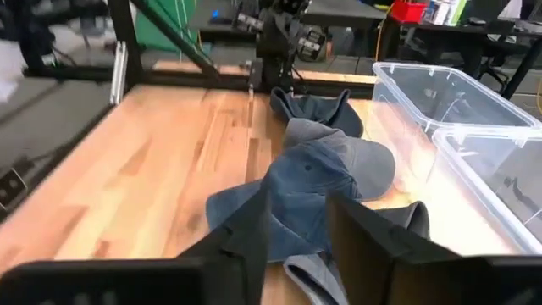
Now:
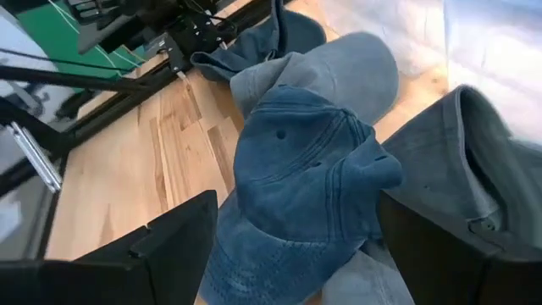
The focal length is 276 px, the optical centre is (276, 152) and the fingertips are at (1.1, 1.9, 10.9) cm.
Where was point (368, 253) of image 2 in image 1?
[320, 258]
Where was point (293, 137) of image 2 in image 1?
[314, 173]
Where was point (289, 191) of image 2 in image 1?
[299, 197]
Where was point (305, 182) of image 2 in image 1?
[312, 198]
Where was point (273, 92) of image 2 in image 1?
[319, 143]
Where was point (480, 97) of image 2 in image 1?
[425, 210]
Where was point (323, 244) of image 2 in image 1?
[300, 237]
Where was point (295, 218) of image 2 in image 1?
[294, 213]
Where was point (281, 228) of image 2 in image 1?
[284, 213]
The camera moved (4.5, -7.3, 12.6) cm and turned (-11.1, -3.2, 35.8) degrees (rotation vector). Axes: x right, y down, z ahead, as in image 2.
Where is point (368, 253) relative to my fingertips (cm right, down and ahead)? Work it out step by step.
Same point in image 1: (320, 258)
Lens distortion: small
Without the rotation = (320, 258) rotated by (11.1, 3.2, -35.8) degrees = (370, 156)
Shift in y = 156 − 253 = -97 px
Pixels from centre = 156 − 152 = 4 px
Depth = (focal length × move down − pixels from centre × move ahead) / shift = (276 × (-7.3) − 4 × 12.6) / (-97) = (-2014.8 − 50.4) / (-97) = -2065.2 / (-97) = 21.3 cm
Right of the camera = (x − centre x) × depth / focal length = (368 − 276) × 21.3 / 276 = 7.1 cm
Down from the camera = (y − centre y) × depth / focal length = (253 − 152) × 21.3 / 276 = 7.8 cm
Offset = (right, down, depth) − fingertips = (7.1, 7.8, 21.3) − (1.1, 1.9, 10.9) = (6.0, 5.9, 10.4) cm
Would closing now pinch that exact spot? no
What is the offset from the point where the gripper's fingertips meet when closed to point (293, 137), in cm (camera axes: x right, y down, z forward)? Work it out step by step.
Same point in image 1: (314, 173)
Lens distortion: small
Without the rotation = (314, 173) rotated by (11.1, 3.2, -35.8) degrees = (318, 91)
Shift in y = 91 − 137 = -46 px
Pixels from centre = 91 − 152 = -61 px
Depth = (focal length × move down − pixels from centre × move ahead) / shift = (276 × (-7.3) − (-61) × 12.6) / (-46) = (-2014.8 − (-768.6)) / (-46) = -1246.2 / (-46) = 27.1 cm
Right of the camera = (x − centre x) × depth / focal length = (293 − 276) × 27.1 / 276 = 1.7 cm
Down from the camera = (y − centre y) × depth / focal length = (137 − 152) × 27.1 / 276 = -1.5 cm
Offset = (right, down, depth) − fingertips = (1.7, -1.5, 27.1) − (1.1, 1.9, 10.9) = (0.6, -3.4, 16.2) cm
Would closing now pinch that exact spot? no
